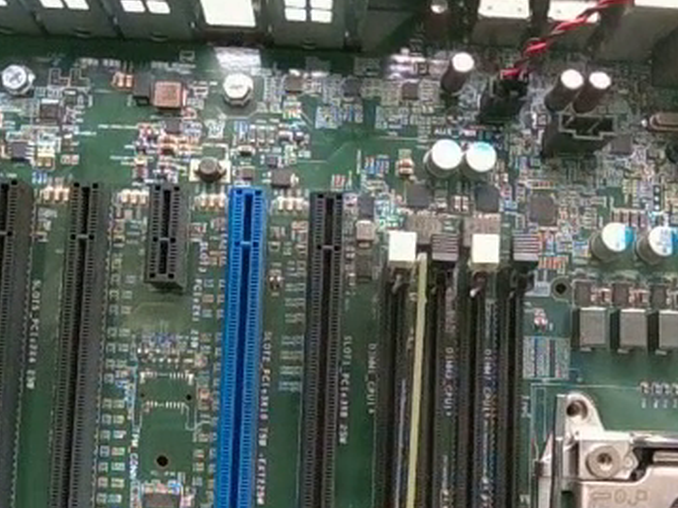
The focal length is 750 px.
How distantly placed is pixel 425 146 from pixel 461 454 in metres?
0.083

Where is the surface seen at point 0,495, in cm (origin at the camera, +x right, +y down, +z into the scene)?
(-8.4, 6.0, 17.8)

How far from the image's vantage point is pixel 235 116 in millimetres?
206

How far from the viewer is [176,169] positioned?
0.665 feet

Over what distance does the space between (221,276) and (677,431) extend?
0.127 metres

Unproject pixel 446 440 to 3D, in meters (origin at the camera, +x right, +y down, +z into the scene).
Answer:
(0.028, 0.048, 0.188)

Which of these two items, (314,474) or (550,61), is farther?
(550,61)

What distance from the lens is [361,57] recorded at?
21.1cm

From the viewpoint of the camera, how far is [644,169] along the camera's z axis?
8.12 inches

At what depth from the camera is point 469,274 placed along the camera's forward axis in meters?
0.189

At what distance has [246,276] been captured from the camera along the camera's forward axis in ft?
0.622

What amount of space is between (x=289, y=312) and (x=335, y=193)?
33 millimetres

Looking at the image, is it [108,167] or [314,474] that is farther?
[108,167]

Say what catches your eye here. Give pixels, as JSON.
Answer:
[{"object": "ram", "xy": [410, 427]}]

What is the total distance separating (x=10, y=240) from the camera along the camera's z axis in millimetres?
188

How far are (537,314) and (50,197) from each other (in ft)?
0.436

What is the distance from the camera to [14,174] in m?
0.201

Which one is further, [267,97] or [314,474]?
[267,97]
